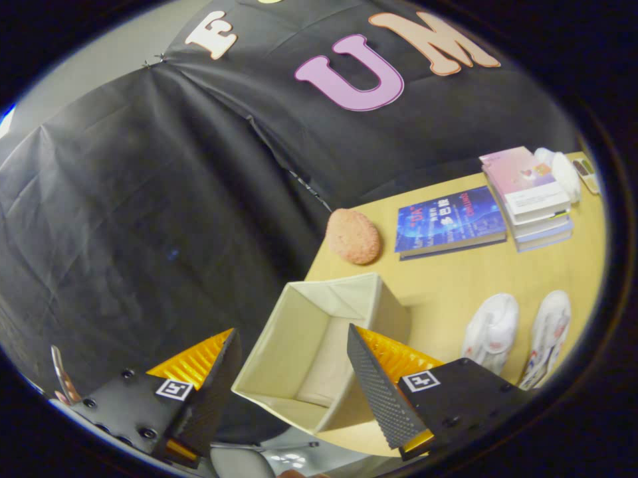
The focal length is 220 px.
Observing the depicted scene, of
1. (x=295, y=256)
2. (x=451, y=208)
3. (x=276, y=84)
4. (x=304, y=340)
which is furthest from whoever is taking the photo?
(x=295, y=256)

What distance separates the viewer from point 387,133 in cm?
63.8

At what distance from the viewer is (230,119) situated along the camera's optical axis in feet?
2.18

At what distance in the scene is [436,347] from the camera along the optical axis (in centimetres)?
27.8

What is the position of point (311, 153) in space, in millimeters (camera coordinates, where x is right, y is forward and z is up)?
(-21, 781, 377)

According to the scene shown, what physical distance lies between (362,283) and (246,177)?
641 mm

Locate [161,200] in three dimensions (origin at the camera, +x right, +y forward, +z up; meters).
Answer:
(-0.461, 0.515, 0.140)

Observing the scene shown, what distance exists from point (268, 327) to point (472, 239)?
43.4 centimetres

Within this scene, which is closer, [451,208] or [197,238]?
[451,208]

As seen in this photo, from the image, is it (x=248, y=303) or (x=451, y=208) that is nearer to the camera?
(x=451, y=208)

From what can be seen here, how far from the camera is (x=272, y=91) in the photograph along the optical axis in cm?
60.9

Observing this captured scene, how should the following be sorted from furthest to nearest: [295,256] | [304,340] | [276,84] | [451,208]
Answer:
[295,256] > [276,84] > [451,208] > [304,340]

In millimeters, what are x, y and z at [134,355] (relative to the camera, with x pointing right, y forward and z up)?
(-517, 363, -386)

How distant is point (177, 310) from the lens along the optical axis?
20.04 inches

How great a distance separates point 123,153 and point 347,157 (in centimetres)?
77.8

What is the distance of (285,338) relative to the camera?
347mm

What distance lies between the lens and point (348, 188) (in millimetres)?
856

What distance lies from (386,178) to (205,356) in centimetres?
82.3

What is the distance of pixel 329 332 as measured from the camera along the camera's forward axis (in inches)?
16.64

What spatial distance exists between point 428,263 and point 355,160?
517 mm

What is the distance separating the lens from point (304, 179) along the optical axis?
878 mm

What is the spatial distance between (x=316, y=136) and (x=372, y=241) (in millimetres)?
504
